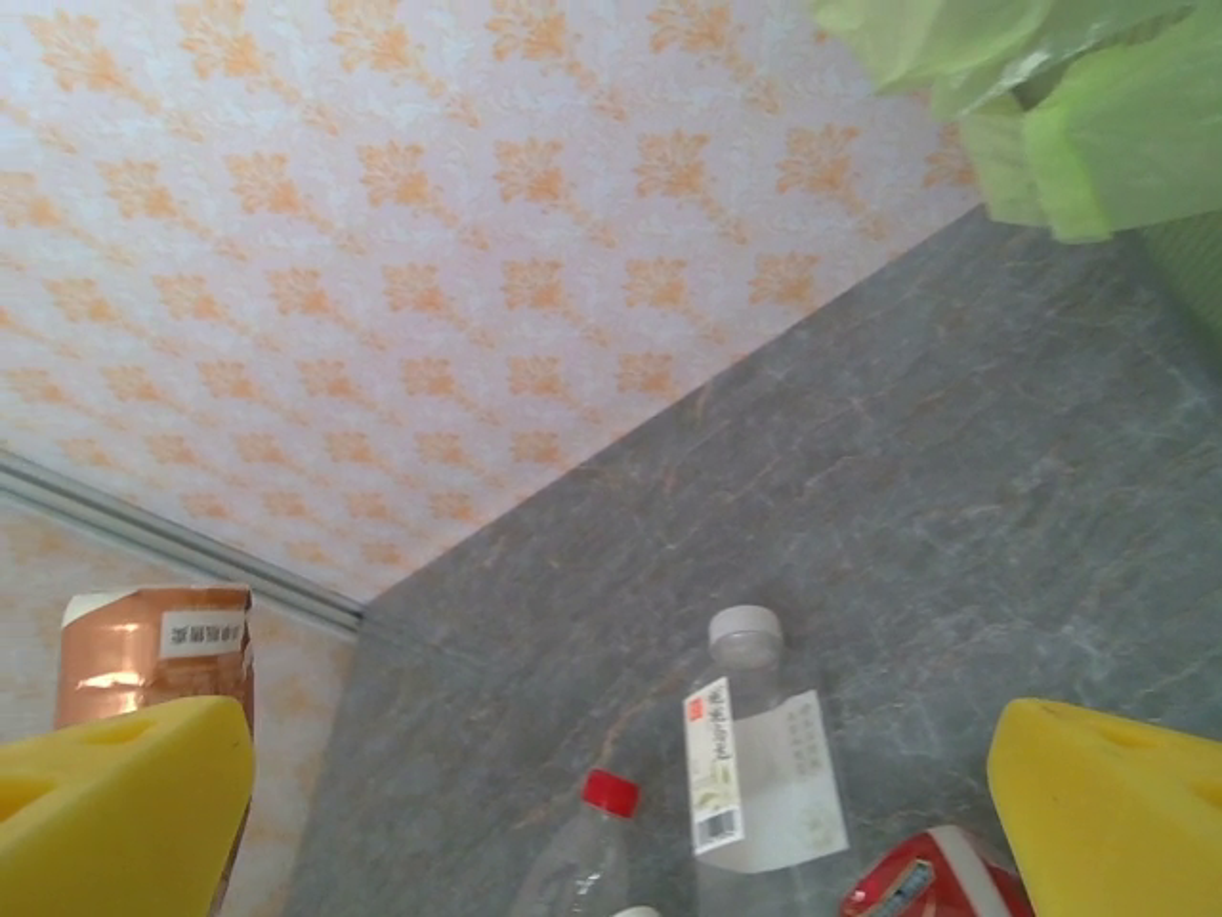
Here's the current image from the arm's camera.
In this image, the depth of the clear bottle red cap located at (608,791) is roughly 421 mm.
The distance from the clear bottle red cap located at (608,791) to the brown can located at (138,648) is 273 mm.
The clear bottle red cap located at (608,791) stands 44 mm high.
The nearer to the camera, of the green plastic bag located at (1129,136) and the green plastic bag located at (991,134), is the green plastic bag located at (1129,136).
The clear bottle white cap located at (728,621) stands 43 mm high.
